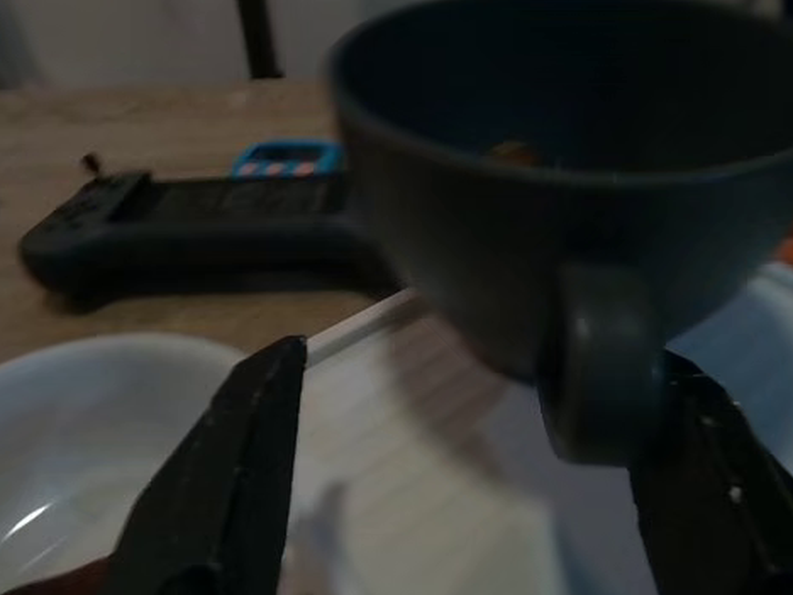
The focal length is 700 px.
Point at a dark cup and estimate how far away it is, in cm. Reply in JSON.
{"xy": [593, 244], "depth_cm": 9.9}
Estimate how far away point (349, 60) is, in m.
0.15
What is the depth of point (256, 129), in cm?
53.9
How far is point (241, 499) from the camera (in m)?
0.07
